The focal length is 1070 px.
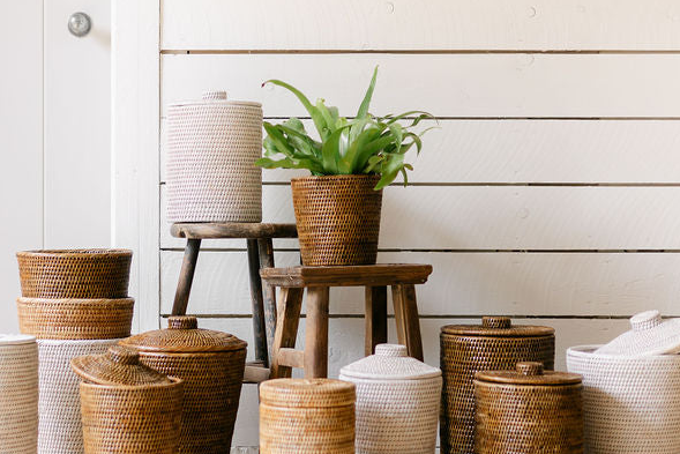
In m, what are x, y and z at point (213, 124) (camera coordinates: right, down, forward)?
(-0.28, -0.23, 2.38)

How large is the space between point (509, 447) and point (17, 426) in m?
0.93

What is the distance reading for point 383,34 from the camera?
264 centimetres

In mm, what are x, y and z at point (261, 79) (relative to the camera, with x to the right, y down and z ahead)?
(-192, -361, 2629)

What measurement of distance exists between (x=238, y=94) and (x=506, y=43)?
0.66m

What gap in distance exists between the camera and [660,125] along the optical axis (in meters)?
2.70

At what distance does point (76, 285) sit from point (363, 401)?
0.68m

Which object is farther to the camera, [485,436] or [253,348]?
[253,348]

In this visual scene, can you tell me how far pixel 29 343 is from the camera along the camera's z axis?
202 cm

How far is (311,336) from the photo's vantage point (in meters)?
2.19

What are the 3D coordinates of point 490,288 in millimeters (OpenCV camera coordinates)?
(364, 150, 2652)

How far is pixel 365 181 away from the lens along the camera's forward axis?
88.2 inches

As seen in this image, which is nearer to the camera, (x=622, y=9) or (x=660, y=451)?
(x=660, y=451)

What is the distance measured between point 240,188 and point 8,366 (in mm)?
674

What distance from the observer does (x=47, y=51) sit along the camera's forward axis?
2.67 meters

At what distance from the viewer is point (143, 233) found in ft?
8.49

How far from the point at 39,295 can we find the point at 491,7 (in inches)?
50.3

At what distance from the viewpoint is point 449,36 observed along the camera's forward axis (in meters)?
2.65

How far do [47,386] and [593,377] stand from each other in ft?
3.70

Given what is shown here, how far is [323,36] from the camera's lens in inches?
103

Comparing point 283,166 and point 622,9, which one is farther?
point 622,9
